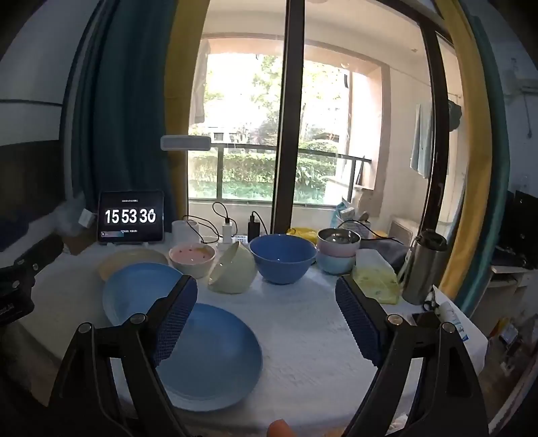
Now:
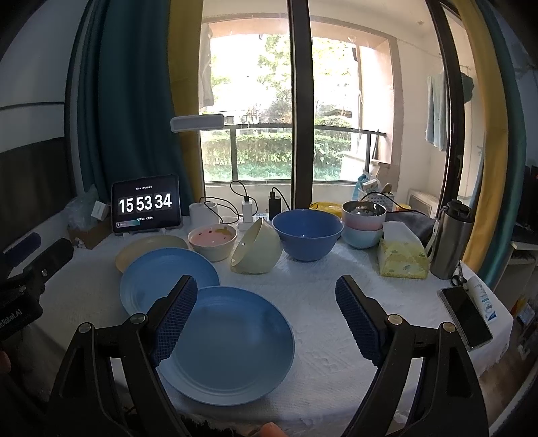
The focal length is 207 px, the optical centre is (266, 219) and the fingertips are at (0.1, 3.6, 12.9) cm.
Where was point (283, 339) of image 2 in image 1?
[253, 354]
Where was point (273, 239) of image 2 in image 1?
[249, 261]
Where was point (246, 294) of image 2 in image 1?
[221, 312]
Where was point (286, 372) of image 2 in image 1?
[254, 385]
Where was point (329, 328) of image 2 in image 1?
[298, 346]
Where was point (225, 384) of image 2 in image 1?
[197, 393]
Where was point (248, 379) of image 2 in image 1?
[218, 390]
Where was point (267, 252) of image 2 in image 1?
[242, 273]
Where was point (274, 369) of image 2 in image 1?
[243, 381]
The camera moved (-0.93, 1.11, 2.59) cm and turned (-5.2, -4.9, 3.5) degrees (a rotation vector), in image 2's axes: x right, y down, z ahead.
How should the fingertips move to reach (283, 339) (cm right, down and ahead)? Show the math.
In image 1: (253, 354)
Lens distortion: too large to triangulate
Depth ≈ 25.8 cm
Right of the camera ≈ 2.5 cm
Down from the camera ≈ 16.9 cm
From the fingertips = (right, down, depth) − fingertips = (2.5, 16.9, 25.8) − (0.1, 3.6, 12.9) = (2.4, 13.3, 12.9) cm
Between the fingers? no
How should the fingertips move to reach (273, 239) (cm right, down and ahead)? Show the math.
In image 1: (249, 261)
Lens distortion: small
Corrected for the turn = (249, 261) rotated by (5.2, 4.9, -3.5) degrees = (269, 242)
Parallax in x = 269 − 273 = -4 px, too small to triangulate
Depth ≈ 39.7 cm
Right of the camera = (x − centre x) × depth ÷ focal length = (273 − 266) × 39.7 ÷ 207 = 1.3 cm
Down from the camera = (y − centre y) × depth ÷ focal length = (239 − 219) × 39.7 ÷ 207 = 3.8 cm
From the fingertips = (right, down, depth) − fingertips = (1.3, 3.8, 39.7) − (0.1, 3.6, 12.9) = (1.2, 0.2, 26.8) cm
Between the fingers? no
